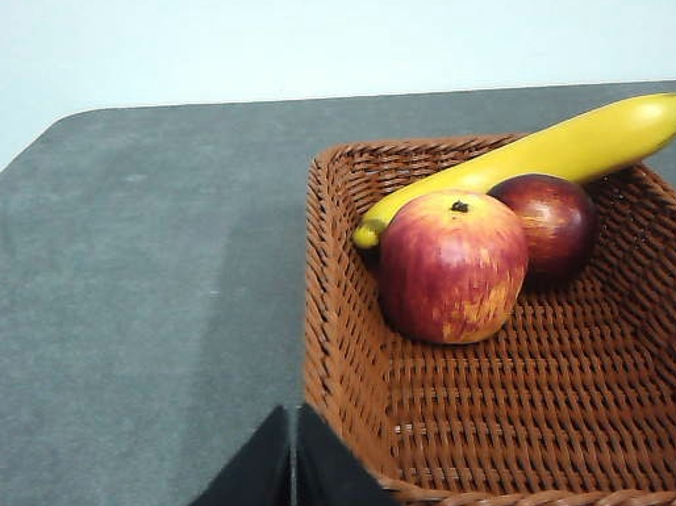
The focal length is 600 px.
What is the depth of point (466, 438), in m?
0.254
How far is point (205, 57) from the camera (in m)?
0.677
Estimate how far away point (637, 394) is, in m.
0.270
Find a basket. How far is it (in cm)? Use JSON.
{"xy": [545, 439], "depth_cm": 25.1}
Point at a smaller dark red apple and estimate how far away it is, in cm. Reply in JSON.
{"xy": [554, 207], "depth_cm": 30.6}
